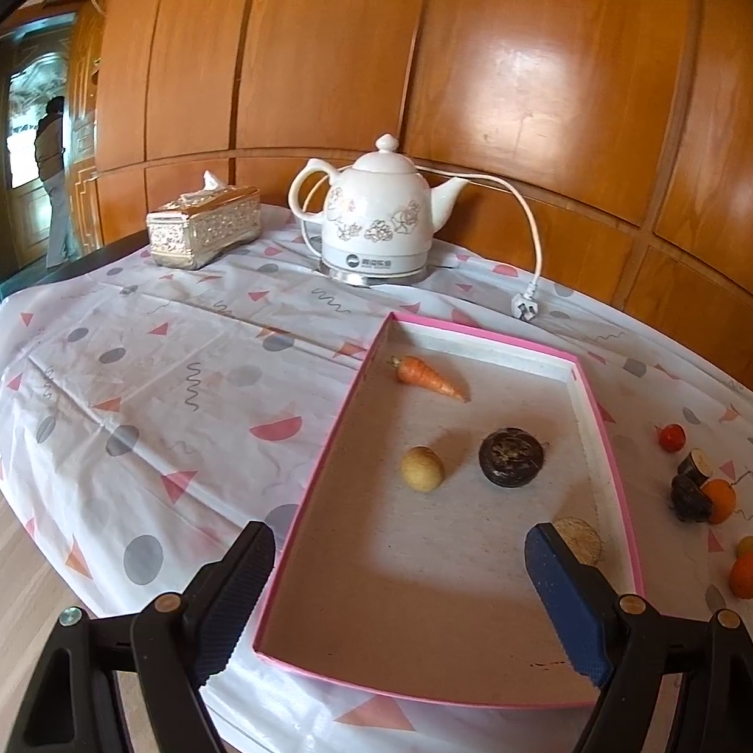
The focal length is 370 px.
Can you tell me whether the dark round fruit located at (511, 457) or the small yellow fruit located at (420, 468) is smaller in real life? Answer in JSON.
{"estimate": "small yellow fruit"}
Which 3D move takes the pink-rimmed tray located at (400, 591) to the white teapot located at (379, 218), stated as camera left/right, up/down and forward/back distances? (in centimetres) Use signs: + is right and up and forward. Answer in JSON.
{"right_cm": -2.3, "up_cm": 32.6, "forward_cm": 21.1}
Work out the camera-relative left/right, up/down and forward/back move that takes the carrot located at (410, 369) to the spot where the small yellow fruit located at (420, 468) is. (in centimetres) Use signs: + is right and up and forward. Answer in JSON.
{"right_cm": 0.3, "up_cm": -6.8, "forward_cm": -7.8}
